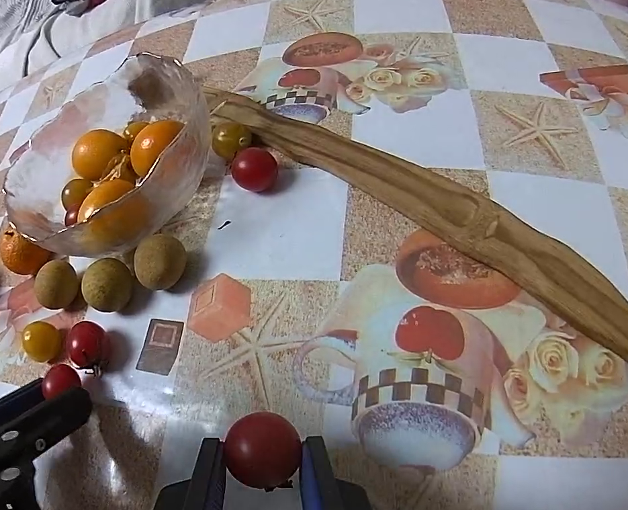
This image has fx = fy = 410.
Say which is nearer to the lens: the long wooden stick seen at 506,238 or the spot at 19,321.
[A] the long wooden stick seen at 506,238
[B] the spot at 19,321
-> A
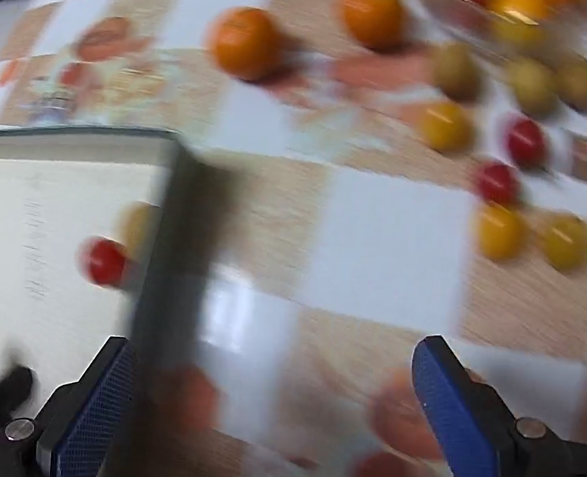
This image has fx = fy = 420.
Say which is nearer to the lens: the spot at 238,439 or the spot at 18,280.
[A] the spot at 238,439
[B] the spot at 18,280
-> A
